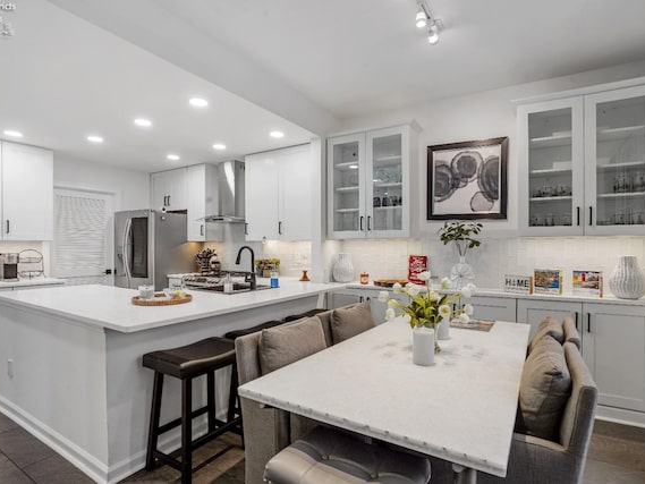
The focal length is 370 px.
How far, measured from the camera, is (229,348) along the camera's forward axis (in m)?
2.34

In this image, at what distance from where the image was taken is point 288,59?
312cm

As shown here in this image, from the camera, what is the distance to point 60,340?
2.44 meters

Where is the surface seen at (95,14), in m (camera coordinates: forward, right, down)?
(2.14, -1.27, -1.28)

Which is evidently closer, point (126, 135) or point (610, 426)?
point (610, 426)

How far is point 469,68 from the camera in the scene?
3.27m

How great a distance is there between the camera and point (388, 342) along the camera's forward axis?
86.0 inches

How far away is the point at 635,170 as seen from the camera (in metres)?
2.90

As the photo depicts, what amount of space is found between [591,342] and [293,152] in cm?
356

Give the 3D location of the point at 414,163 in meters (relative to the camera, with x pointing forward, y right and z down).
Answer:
(3.99, 0.99, -0.85)

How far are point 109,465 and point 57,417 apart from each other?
66cm

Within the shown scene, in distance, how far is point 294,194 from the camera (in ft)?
14.9

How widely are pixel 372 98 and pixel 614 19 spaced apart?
2061 millimetres

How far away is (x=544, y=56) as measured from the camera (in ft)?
9.98

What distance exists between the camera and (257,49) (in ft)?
9.72

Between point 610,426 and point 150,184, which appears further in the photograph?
point 150,184

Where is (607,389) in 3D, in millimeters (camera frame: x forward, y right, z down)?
(2869, 2249, 1163)

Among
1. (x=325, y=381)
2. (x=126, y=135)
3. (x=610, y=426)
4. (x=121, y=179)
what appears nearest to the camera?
(x=325, y=381)

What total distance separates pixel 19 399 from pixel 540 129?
4.76 m

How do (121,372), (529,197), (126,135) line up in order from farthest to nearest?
(126,135) > (529,197) > (121,372)

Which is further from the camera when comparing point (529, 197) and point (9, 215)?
point (9, 215)

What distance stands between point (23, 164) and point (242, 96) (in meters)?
3.19

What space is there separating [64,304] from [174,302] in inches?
27.2
